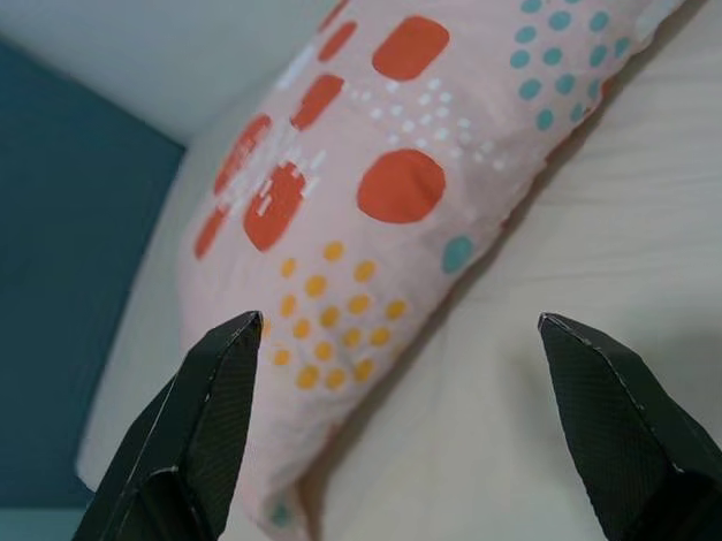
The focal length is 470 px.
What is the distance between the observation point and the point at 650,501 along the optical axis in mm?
70

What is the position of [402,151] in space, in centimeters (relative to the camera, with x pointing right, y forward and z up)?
(3.1, 34.1, 8.8)

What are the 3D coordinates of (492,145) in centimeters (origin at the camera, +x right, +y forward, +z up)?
(10.0, 35.4, 9.6)

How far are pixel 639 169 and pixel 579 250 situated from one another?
0.077 metres

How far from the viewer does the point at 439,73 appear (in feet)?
1.156

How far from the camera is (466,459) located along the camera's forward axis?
32.5 cm

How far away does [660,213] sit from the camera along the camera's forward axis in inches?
12.75

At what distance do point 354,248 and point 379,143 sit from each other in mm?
82

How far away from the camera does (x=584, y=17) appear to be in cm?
35.6

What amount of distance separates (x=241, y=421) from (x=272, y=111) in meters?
0.443

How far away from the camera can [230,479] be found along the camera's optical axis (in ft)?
0.281

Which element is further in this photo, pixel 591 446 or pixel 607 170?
pixel 607 170

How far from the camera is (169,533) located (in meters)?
0.069

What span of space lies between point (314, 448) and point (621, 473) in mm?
315

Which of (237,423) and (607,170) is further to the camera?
(607,170)

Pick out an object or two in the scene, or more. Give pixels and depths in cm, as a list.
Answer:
- pillow [374,215]: 33.7 cm

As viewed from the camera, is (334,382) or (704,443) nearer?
(704,443)

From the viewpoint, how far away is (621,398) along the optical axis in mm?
79
